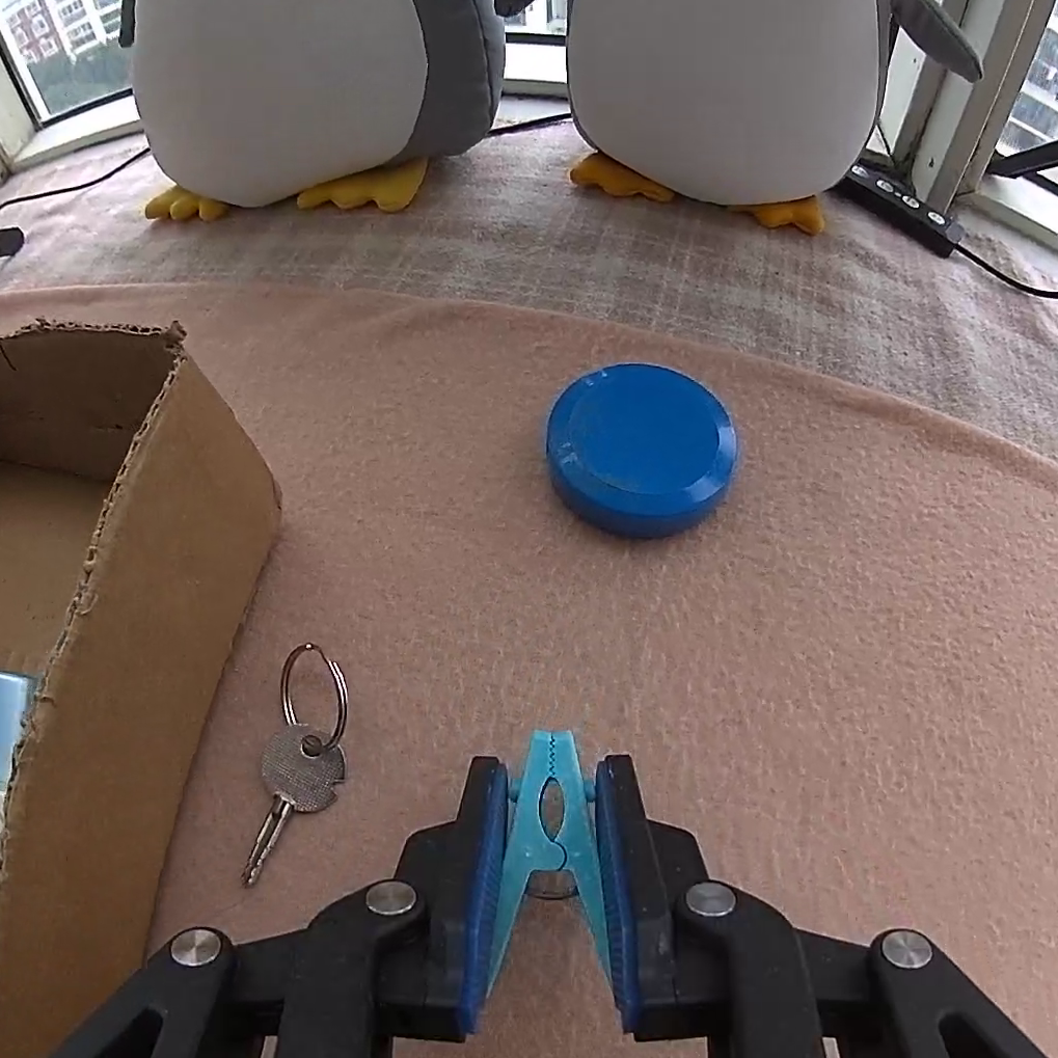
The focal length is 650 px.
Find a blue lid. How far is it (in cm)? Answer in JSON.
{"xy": [641, 443], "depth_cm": 15.9}
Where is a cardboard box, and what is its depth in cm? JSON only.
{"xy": [58, 495], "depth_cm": 16.9}
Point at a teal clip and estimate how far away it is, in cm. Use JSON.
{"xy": [532, 847], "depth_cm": 11.0}
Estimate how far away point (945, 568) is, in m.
0.158
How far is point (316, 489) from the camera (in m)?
0.171
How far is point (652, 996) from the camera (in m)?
0.065
